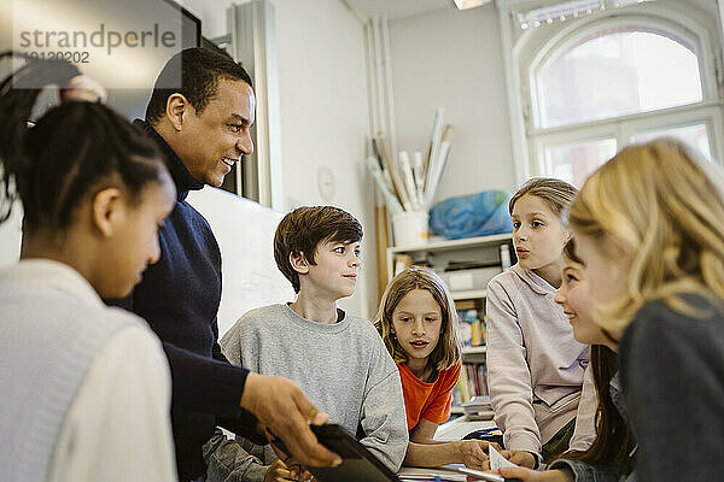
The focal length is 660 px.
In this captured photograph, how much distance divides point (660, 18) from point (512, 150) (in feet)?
4.21

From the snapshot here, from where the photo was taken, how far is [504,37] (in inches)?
179

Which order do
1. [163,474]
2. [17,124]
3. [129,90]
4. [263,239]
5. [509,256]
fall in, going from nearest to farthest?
[163,474], [17,124], [129,90], [263,239], [509,256]

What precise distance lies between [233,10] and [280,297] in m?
1.34

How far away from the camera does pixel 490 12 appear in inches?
183

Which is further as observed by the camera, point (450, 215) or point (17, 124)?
point (450, 215)

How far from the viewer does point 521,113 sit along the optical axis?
4516 millimetres

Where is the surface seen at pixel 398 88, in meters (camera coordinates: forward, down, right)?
(4.91, -1.14, 0.28)

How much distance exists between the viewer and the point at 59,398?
61cm

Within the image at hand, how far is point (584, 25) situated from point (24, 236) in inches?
174

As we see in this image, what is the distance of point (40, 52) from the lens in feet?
5.60

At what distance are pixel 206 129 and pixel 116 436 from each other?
0.90 m

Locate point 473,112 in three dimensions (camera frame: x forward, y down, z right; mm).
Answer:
(4641, -910, 790)

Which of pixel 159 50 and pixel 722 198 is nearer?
pixel 722 198

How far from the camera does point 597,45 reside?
14.9ft

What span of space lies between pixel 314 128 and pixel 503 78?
1.48 metres

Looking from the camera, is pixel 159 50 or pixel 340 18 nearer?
pixel 159 50

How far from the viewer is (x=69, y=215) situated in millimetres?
723

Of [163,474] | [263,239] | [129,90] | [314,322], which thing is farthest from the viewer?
[263,239]

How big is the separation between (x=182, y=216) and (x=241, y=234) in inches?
51.0

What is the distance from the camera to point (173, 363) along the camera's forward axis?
0.96 m

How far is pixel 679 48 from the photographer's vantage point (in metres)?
4.33

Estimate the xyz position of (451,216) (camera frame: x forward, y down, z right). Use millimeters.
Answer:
(4352, -164, 597)
